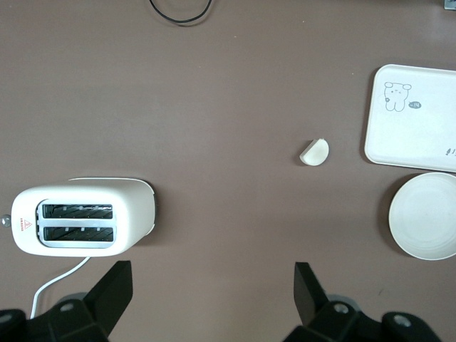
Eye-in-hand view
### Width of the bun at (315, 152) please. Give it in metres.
0.064 m

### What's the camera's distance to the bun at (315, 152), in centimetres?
59.8 cm

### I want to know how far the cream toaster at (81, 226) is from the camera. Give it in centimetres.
52.6 cm

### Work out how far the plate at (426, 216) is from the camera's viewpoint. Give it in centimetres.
63.3 cm

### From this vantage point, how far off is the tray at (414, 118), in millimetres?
619 mm

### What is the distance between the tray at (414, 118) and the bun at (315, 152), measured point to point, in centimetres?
24.6 cm

